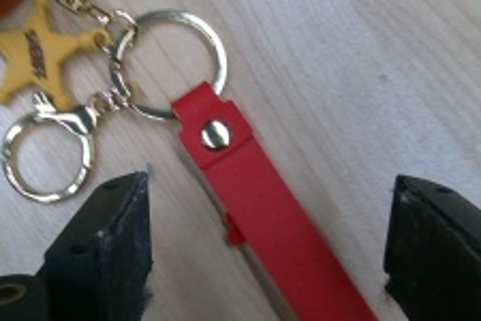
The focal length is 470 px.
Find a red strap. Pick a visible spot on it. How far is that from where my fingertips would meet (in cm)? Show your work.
Where the fingertips would meet: pixel (266, 219), depth ≈ 11.2 cm
Red strap: pixel (270, 225), depth ≈ 11.8 cm
Ahead = object depth - fingertip depth = 11.8 - 11.2 = 0.6 cm
Right of the fingertips ≈ 0.1 cm
Down from the fingertips ≈ 0.2 cm
Straight-line distance = √(ahead² + right² + down²) = √(0.6² + 0.1² + 0.2²) = 0.6 cm
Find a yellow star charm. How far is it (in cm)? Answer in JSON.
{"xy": [37, 48], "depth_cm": 12.0}
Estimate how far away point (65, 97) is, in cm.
12.2
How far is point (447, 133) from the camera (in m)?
0.127
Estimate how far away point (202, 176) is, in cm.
12.4
